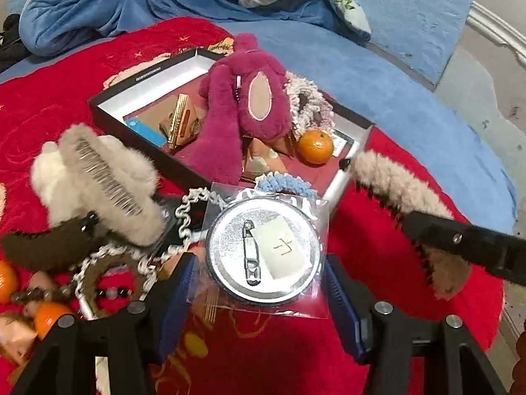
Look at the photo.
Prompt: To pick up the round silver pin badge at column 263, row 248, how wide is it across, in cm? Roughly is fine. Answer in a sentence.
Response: The real-world width of the round silver pin badge at column 263, row 248 is close to 5 cm.

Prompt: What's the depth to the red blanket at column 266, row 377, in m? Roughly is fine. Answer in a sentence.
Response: Measured from the camera, the red blanket at column 266, row 377 is 0.15 m away.

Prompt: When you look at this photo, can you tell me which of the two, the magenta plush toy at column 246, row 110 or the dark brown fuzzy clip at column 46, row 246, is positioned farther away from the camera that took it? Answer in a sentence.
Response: Measured from the camera, the farther of the magenta plush toy at column 246, row 110 and the dark brown fuzzy clip at column 46, row 246 is the magenta plush toy.

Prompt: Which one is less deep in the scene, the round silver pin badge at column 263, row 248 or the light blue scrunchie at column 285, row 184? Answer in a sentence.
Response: Looking at the round silver pin badge at column 263, row 248 and the light blue scrunchie at column 285, row 184, what sits nearer the lens is the round silver pin badge.

